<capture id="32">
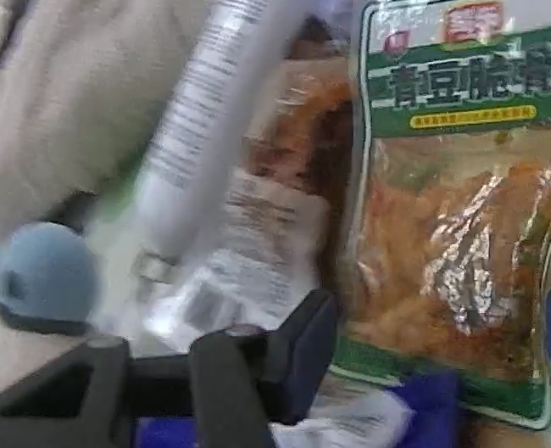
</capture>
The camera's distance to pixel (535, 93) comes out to 168 millimetres.
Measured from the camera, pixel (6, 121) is 603 millimetres away.
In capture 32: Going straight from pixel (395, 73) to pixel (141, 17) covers 379 millimetres.
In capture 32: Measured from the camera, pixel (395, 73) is 206 millimetres away.
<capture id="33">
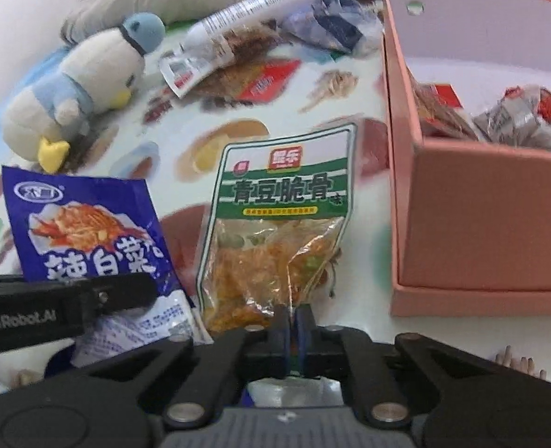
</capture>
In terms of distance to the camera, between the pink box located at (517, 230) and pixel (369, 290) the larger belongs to pixel (369, 290).
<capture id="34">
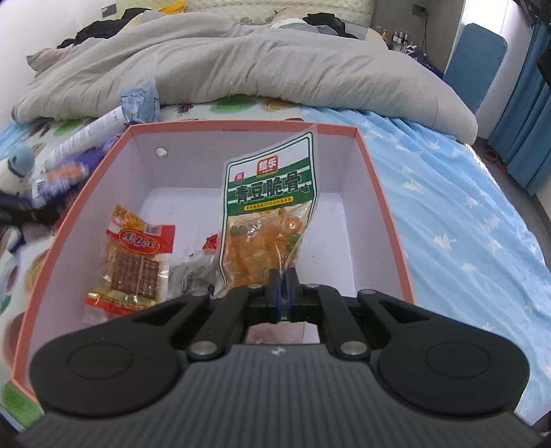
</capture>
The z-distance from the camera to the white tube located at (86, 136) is 370 millimetres.
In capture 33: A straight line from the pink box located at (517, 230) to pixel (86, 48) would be 482 millimetres long.
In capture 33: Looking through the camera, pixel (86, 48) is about 362 millimetres away.
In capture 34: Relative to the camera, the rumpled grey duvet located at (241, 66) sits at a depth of 506 millimetres.
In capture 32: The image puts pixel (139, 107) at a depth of 564 millimetres.
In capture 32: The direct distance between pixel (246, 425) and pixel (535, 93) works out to 137 millimetres.
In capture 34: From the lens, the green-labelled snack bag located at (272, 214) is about 177 millimetres away.
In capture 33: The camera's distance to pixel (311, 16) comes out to 399 millimetres.
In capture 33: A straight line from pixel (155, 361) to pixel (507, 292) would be 161 millimetres long.
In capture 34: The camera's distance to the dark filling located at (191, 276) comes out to 237 millimetres.
